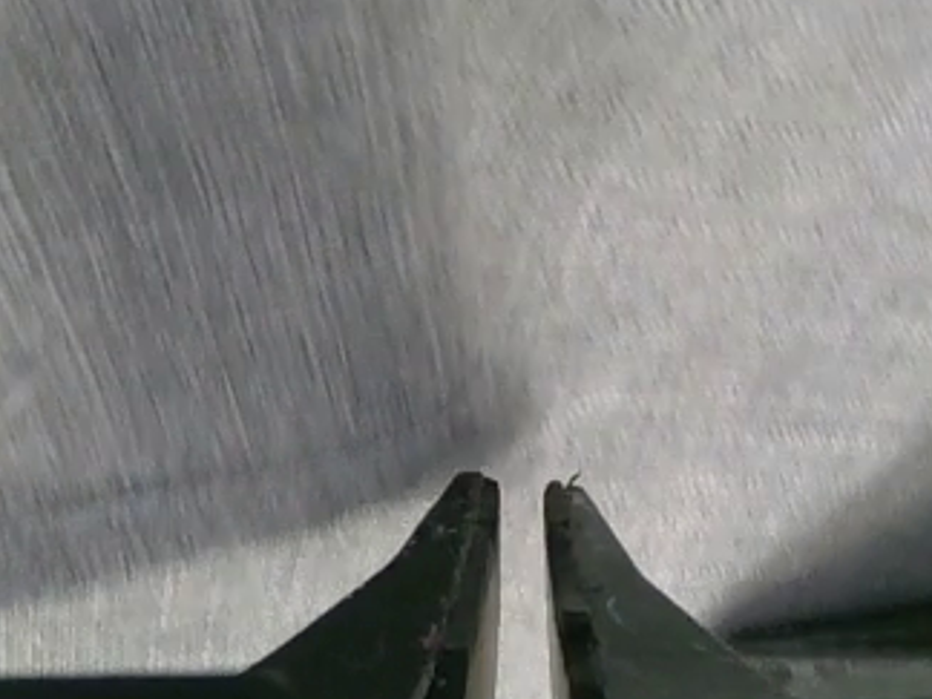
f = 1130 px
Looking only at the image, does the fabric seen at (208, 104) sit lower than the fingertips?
no
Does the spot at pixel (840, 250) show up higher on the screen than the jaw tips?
yes
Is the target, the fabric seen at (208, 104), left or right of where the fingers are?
left
